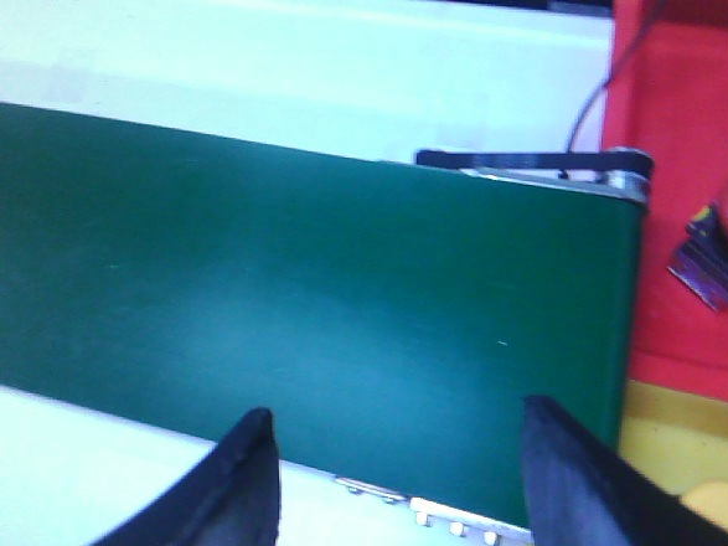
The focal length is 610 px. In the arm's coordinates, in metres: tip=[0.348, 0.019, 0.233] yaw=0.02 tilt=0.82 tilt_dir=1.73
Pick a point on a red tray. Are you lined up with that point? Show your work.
Red tray: pixel (703, 98)
Spot straight below the gripper: (454, 513)
Error right in the picture: about 0.162 m
Error up in the picture: about 0.232 m
Picture right, in the arm's axes = (cos(yaw), sin(yaw)) = (cos(0.02), sin(0.02)) = (1.000, 0.020)
Picture up, in the arm's axes = (-sin(yaw), cos(yaw)) = (-0.020, 1.000)
Move = error right * picture right + error up * picture up = 0.162 * (1.000, 0.020) + 0.232 * (-0.020, 1.000) = (0.157, 0.235) m
Target = tip + move = (0.348, 0.019) + (0.157, 0.235) = (0.505, 0.254) m
Length of the move = sqrt(0.157^2 + 0.235^2) = 0.283 m
Lined up (within 0.02 m)? 0.283 >= 0.02, so no
